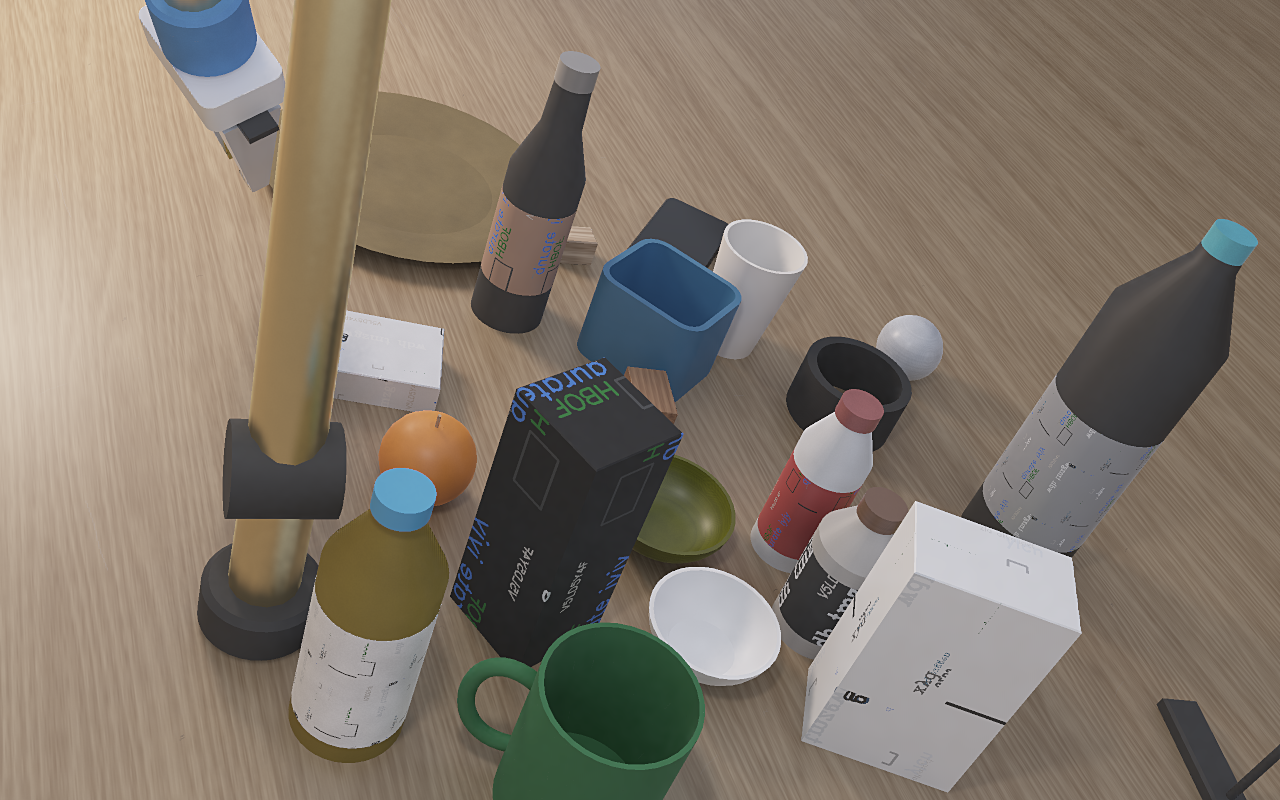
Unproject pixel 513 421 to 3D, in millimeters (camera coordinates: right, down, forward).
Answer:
(-71, 12, 712)

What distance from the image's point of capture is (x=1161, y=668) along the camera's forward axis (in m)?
0.97

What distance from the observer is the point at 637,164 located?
4.254 ft

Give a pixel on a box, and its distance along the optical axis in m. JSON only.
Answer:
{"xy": [561, 507], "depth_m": 0.703}

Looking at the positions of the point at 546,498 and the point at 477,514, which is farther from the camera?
the point at 477,514

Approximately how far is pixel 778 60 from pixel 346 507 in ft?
3.18

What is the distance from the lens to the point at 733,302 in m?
1.02

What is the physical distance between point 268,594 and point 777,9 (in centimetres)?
124.8

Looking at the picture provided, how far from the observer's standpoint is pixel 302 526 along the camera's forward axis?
2.277 ft

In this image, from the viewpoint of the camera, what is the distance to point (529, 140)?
0.94 meters

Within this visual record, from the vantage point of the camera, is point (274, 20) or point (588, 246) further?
point (274, 20)

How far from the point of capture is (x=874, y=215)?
53.87 inches

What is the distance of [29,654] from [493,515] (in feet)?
0.87

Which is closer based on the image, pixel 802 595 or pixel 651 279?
pixel 802 595

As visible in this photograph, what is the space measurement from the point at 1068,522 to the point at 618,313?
376 mm

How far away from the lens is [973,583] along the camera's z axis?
2.352ft

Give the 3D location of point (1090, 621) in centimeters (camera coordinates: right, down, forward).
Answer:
(34.9, 17.2, 98.6)

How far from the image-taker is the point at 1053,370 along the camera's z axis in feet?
4.08
